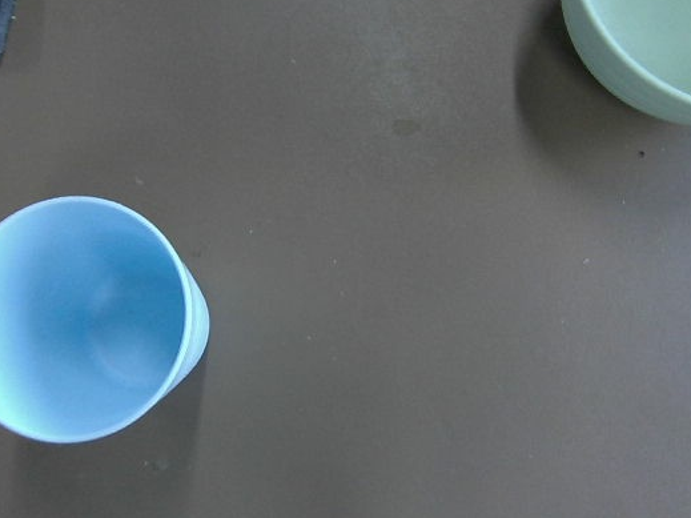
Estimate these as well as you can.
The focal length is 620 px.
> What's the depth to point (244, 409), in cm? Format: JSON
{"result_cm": 27.0}
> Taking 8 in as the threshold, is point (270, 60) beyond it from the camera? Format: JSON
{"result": true}
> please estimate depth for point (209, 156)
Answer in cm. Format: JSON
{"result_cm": 28.6}
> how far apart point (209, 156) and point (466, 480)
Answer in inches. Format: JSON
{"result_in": 7.3}
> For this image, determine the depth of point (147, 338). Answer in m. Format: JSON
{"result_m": 0.273}
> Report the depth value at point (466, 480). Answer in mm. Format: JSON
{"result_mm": 268}
